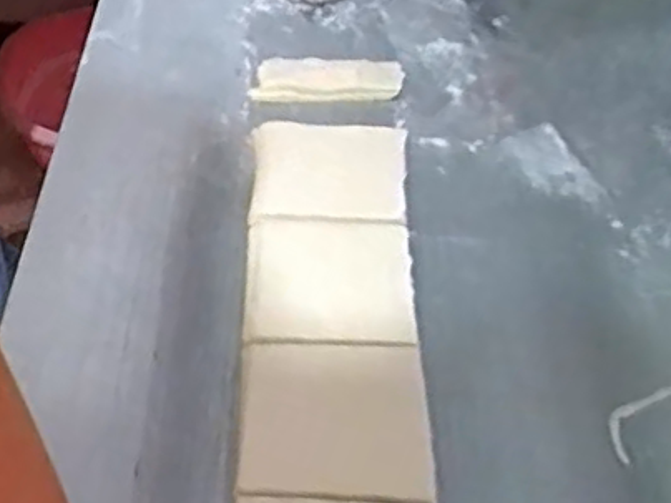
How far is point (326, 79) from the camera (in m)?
0.58
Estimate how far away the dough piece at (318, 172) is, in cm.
52.7
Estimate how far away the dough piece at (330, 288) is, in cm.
47.2
